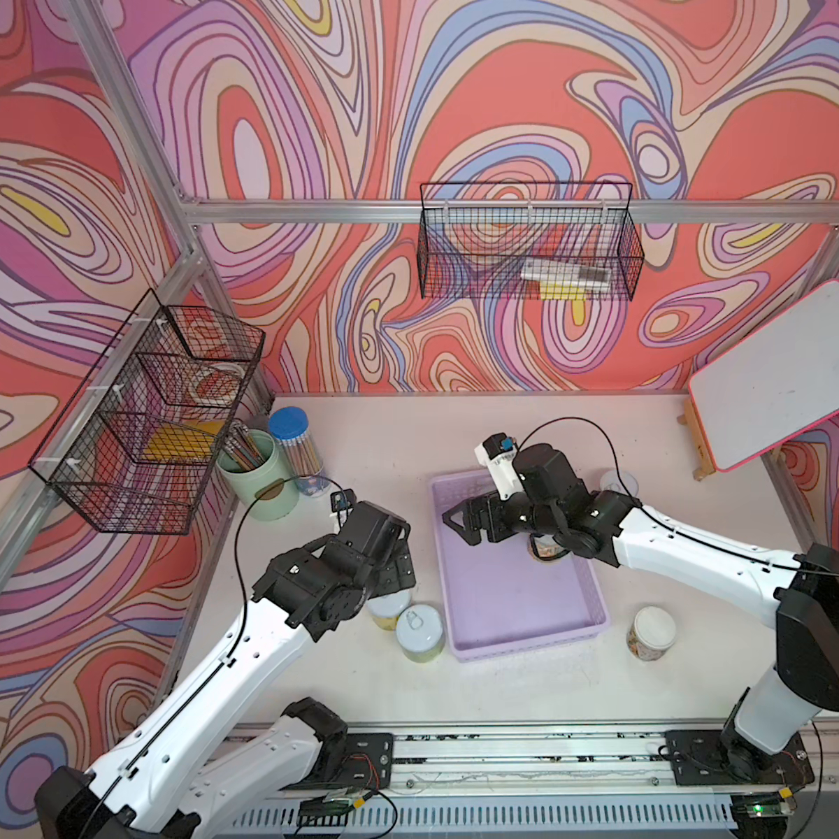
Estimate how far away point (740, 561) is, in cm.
50.1
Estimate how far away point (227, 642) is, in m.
0.462
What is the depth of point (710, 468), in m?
1.035
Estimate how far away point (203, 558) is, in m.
1.007
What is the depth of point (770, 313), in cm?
110.3
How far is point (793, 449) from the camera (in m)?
1.131
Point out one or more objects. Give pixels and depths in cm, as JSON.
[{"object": "green pencil cup", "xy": [252, 464], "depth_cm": 93.9}, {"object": "wooden easel stand", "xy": [707, 465], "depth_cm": 103.5}, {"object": "blue lid pencil tube", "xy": [289, 424], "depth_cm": 90.8}, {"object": "pink framed whiteboard", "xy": [749, 400], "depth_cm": 110.3}]
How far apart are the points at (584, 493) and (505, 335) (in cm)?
58.4
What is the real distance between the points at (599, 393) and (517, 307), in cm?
30.2
